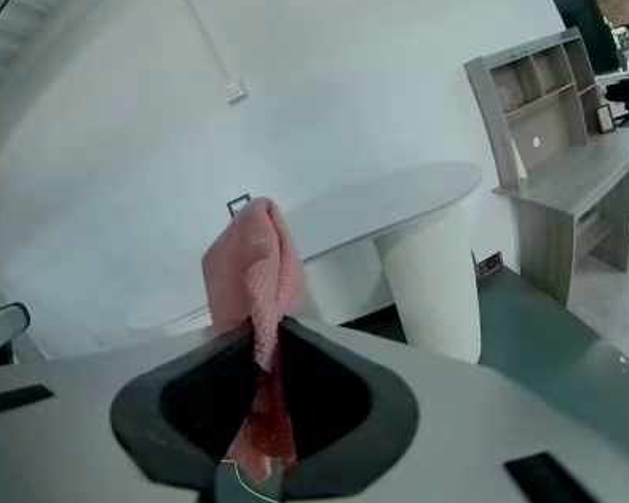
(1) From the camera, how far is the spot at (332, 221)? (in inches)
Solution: About 28 inches.
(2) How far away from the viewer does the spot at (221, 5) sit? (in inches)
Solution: Roughly 26 inches from the viewpoint.
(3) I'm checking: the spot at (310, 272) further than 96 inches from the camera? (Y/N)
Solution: N
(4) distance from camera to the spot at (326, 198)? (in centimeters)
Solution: The camera is 100 centimeters from the spot at (326, 198).
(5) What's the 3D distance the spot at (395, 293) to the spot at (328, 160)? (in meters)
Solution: Close to 0.58 meters.
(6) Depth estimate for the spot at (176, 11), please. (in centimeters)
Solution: That's 63 centimeters.
